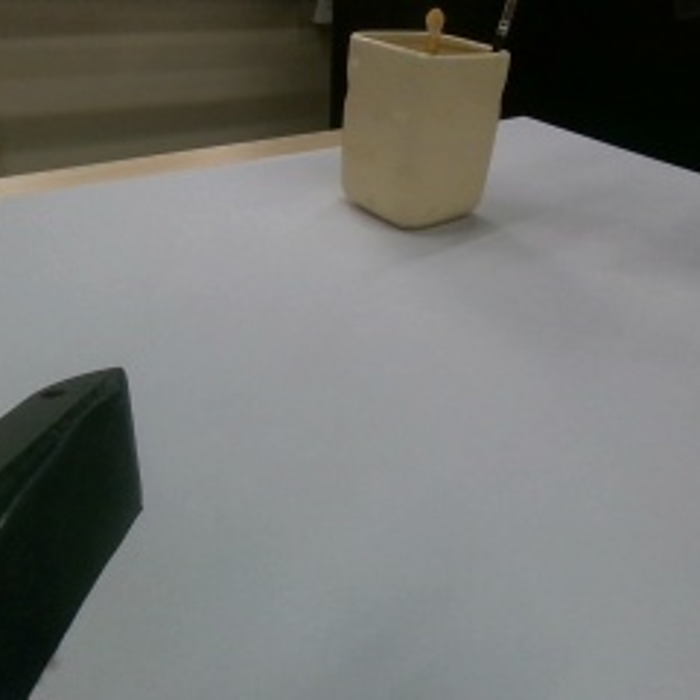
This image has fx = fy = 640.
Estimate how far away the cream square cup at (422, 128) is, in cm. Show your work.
Real size ≈ 10.3 cm
Endpoints: (413, 226), (429, 55)
Apparent size = √((429 − 413)² + (226 − 55)²) = 172 px
Depth = focal length × real size ÷ apparent size = 640 × 10.3 ÷ 172 = 38.3 cm
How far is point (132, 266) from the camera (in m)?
0.344
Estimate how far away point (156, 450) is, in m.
0.231
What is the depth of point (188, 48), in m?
1.527
